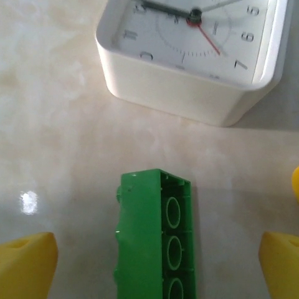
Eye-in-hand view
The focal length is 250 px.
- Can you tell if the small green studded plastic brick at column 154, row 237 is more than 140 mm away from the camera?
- no
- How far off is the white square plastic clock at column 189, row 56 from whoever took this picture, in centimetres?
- 12.3 cm
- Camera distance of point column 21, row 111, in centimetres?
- 14.1 cm
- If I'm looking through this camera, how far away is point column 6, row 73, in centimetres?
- 14.9 cm
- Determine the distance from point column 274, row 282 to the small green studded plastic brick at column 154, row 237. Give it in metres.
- 0.044 m
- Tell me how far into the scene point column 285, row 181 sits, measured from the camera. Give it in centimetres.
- 13.1 cm
